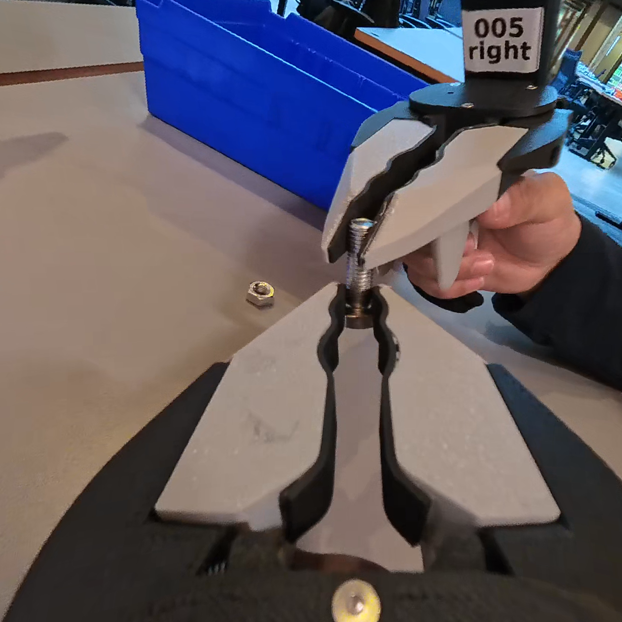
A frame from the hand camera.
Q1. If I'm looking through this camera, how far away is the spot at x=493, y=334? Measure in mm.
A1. ~327mm.

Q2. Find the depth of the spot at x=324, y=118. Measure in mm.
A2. ~333mm.

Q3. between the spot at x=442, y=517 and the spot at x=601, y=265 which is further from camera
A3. The spot at x=601, y=265.

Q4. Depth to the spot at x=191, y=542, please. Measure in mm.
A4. ~62mm.

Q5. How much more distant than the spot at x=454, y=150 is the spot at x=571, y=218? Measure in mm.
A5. ~72mm.

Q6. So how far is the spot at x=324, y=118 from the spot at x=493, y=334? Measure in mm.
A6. ~226mm.

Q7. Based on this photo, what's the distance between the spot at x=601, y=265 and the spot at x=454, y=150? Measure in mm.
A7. ~206mm.

